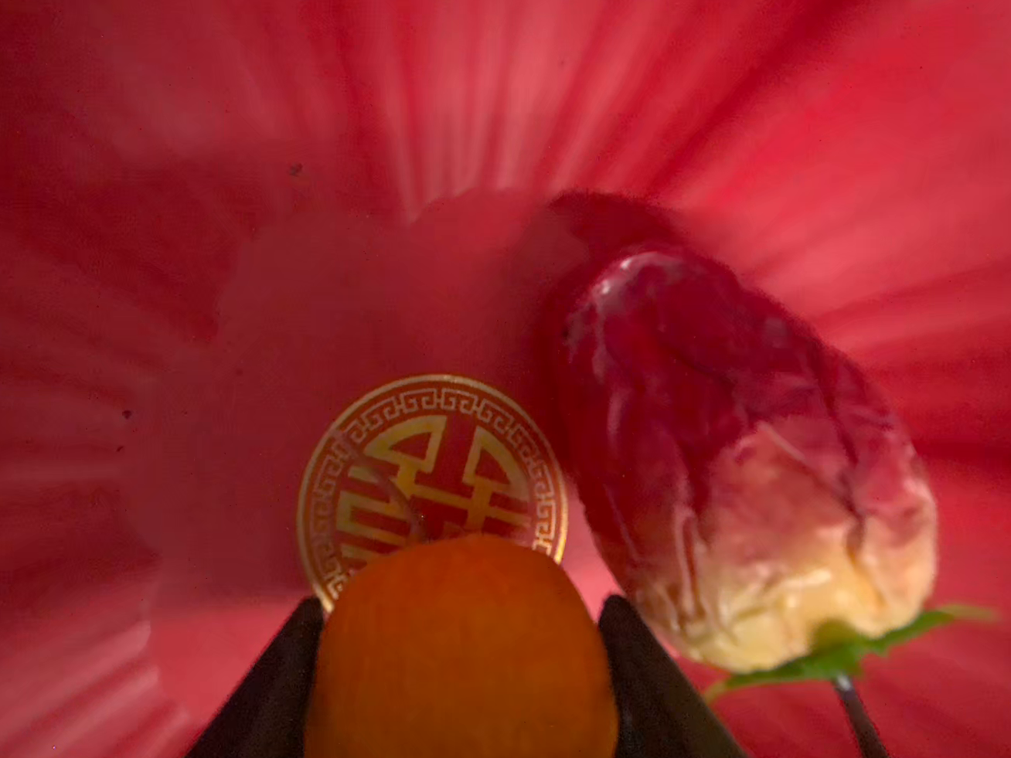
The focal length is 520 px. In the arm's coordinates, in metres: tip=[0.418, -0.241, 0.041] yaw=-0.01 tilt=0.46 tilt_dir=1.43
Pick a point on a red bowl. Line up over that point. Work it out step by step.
Red bowl: at (152, 141)
Going straight down, the gripper lands at: (455, 630)
Offset right in the image ~ -0.053 m
Offset up in the image ~ 0.081 m
Image right, in the arm's axes = (cos(yaw), sin(yaw)) = (cos(-0.01), sin(-0.01)) = (1.000, -0.010)
Image up, in the arm's axes = (-sin(yaw), cos(yaw)) = (0.010, 1.000)
Move = offset right * image right + offset up * image up = -0.053 * (1.000, -0.010) + 0.081 * (0.010, 1.000) = (-0.052, 0.082) m
New position = tip + move = (0.418, -0.241) + (-0.052, 0.082) = (0.366, -0.159) m
Distance to move = sqrt((-0.052)**2 + 0.082**2) = 0.097 m
Lined up to begin with (within 0.02 m)? 0.097 >= 0.02, so no
